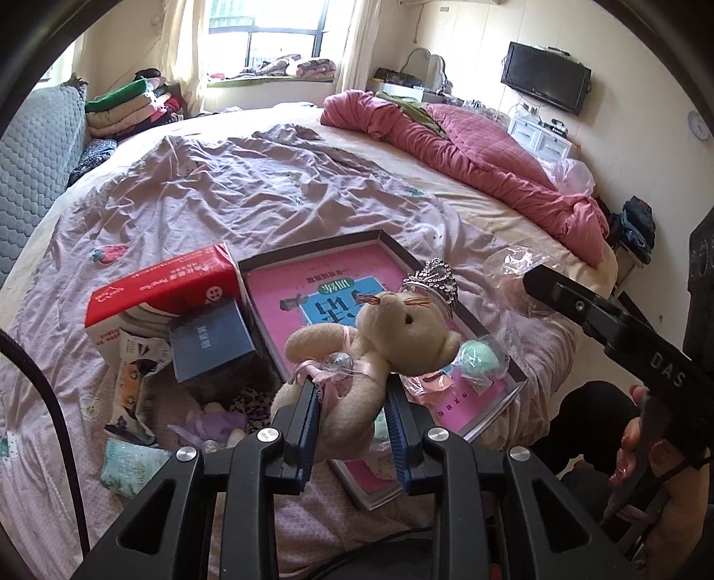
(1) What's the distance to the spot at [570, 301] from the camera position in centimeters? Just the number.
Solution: 10.4
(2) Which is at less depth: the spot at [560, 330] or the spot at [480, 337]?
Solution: spot at [480, 337]
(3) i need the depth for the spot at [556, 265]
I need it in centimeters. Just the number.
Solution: 12.8
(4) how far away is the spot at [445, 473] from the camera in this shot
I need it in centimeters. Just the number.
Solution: 6.1
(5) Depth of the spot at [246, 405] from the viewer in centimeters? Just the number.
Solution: 22.4
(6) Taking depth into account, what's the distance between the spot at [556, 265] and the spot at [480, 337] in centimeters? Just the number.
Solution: 17.5
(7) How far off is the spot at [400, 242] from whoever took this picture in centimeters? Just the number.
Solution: 43.9
